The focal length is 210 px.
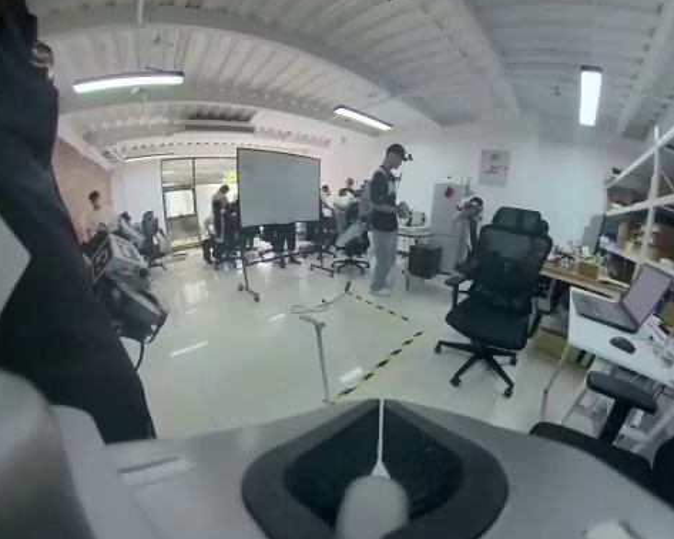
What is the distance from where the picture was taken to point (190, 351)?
5.517 feet

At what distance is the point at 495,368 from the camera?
3.600ft

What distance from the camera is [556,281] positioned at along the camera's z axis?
189.5cm

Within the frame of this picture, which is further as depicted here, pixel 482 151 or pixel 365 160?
pixel 365 160

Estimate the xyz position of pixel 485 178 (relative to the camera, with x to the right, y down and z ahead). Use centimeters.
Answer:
(236.5, -159.5, 296.3)

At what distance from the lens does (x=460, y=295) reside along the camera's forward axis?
2.557m

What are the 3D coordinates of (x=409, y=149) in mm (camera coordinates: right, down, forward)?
(1417, -2573, 4128)

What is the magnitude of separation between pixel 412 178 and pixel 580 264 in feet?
11.641

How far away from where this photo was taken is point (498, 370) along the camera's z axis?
1.076 m

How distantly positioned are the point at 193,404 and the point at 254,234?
4.040 meters

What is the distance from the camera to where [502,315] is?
3.730 ft

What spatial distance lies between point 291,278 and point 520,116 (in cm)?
451.1

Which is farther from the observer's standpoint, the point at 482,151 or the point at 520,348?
the point at 482,151

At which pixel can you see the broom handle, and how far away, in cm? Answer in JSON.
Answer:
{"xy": [321, 352], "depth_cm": 80.9}

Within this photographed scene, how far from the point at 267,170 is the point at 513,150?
3.621m

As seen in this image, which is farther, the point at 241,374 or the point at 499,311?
the point at 241,374

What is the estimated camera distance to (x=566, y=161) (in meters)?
1.929

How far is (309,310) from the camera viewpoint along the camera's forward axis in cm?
233.5
